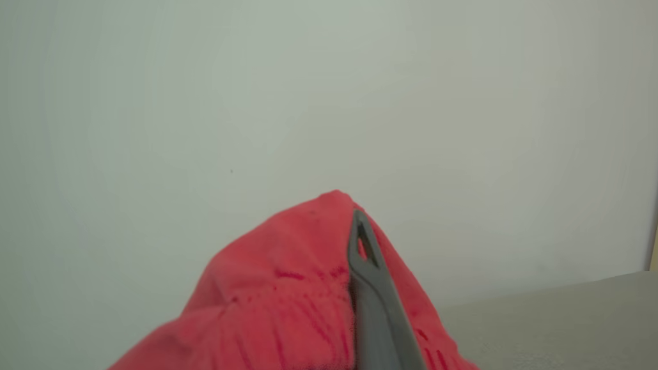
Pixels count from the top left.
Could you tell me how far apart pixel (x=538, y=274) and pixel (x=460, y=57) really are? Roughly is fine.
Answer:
about 65 cm
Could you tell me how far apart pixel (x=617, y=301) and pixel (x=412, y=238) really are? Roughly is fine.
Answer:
about 41 cm
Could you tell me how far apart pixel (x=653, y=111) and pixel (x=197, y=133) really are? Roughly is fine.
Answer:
about 130 cm
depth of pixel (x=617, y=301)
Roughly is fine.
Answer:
about 49 cm
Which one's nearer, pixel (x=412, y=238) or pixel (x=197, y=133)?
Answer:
pixel (x=197, y=133)
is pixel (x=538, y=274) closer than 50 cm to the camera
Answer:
no
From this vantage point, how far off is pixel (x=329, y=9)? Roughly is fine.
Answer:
about 67 cm
